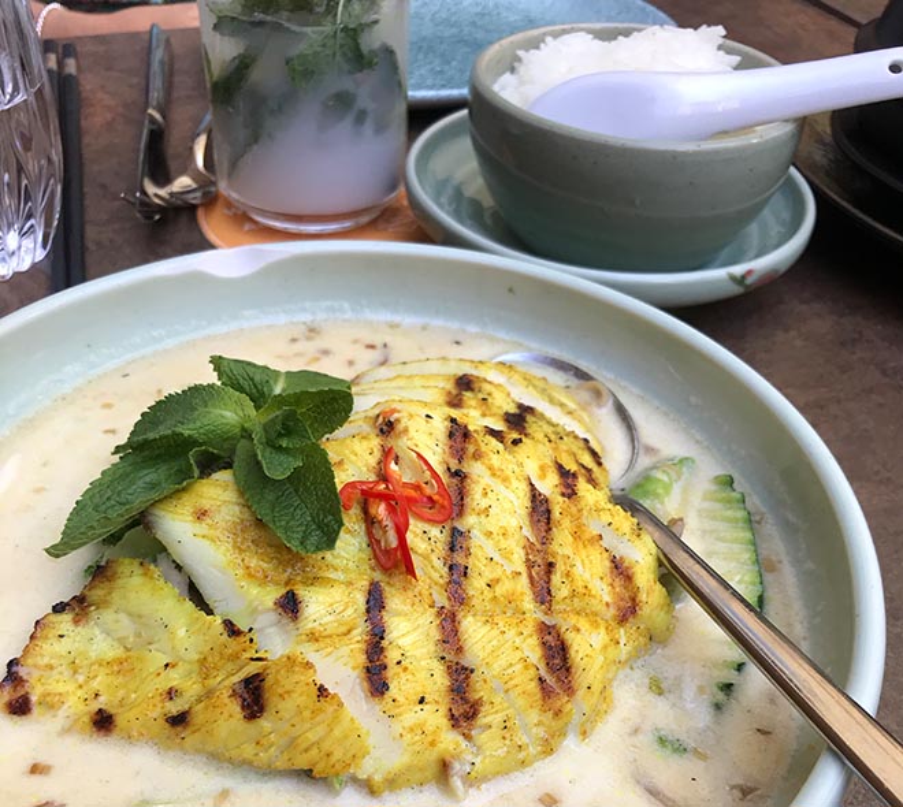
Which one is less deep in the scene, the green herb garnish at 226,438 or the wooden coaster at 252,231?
The green herb garnish

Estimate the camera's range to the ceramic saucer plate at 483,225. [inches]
19.6 in

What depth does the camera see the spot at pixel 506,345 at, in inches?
16.8 in

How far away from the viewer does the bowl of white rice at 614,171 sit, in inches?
17.2 in

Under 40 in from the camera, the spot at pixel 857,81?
Yes

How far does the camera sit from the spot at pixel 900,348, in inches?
18.3 in

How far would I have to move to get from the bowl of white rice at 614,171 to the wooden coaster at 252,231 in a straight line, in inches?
5.5 in

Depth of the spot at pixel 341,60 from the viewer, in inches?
18.4 in

